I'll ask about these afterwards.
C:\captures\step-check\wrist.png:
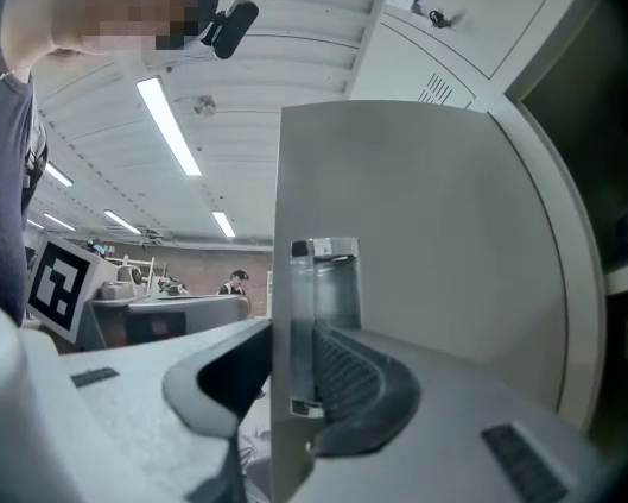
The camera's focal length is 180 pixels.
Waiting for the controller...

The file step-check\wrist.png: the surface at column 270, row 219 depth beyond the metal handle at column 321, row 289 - 3.60 m.
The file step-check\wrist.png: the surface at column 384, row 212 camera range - 0.11 m.
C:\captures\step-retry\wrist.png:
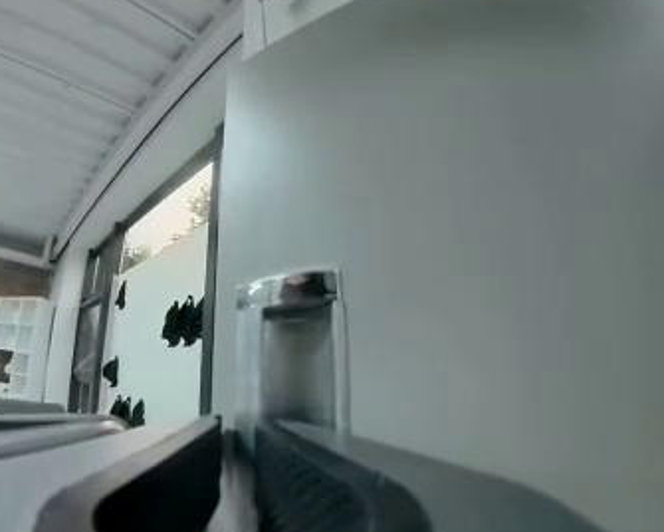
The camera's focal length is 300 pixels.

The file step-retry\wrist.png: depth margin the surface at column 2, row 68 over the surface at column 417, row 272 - 0.81 m.
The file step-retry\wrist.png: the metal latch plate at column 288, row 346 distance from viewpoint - 0.11 m.
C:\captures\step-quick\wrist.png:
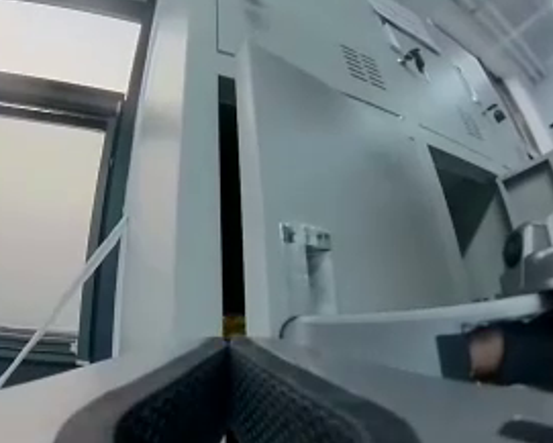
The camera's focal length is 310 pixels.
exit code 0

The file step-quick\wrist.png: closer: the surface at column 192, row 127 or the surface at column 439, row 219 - The surface at column 192, row 127.
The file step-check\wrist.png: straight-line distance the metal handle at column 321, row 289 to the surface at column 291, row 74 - 1.80 m.
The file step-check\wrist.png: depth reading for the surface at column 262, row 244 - 4.51 m.
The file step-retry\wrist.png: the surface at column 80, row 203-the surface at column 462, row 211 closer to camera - The surface at column 462, row 211.
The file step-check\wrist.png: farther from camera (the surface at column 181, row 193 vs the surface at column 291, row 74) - The surface at column 181, row 193.
